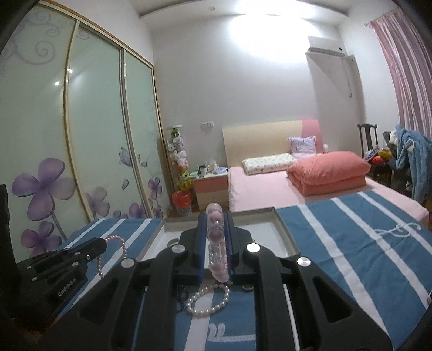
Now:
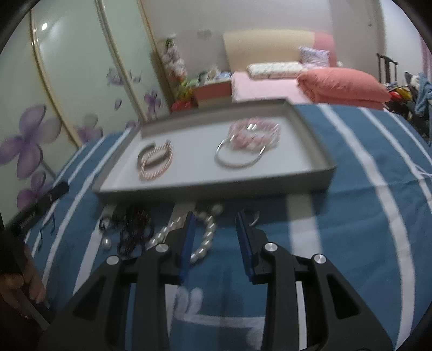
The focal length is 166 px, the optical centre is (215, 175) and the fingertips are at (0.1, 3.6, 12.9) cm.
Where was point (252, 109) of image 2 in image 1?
[247, 216]
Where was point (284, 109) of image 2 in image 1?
[272, 215]
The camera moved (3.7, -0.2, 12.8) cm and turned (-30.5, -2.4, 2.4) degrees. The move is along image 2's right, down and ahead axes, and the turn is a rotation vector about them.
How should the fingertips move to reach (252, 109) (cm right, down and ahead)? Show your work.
Same point in image 1: (247, 216)
Lens distortion: too large to triangulate
Estimated depth ≈ 27.9 cm
Right of the camera ≈ 6.7 cm
Down from the camera ≈ -12.1 cm
Offset = (right, down, depth) - fingertips = (6.7, -12.1, 27.9) - (0.1, 3.6, 12.9) = (6.6, -15.7, 15.0) cm
Would the fingertips close on that exact spot? no
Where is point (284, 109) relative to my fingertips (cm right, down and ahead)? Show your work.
Same point in image 1: (272, 215)
Lens distortion: too large to triangulate
Estimated depth ≈ 26.5 cm
Right of the camera ≈ 12.6 cm
Down from the camera ≈ -12.0 cm
Offset = (right, down, depth) - fingertips = (12.6, -12.0, 26.5) - (0.1, 3.6, 12.9) = (12.5, -15.6, 13.6) cm
Would the fingertips close on that exact spot? no
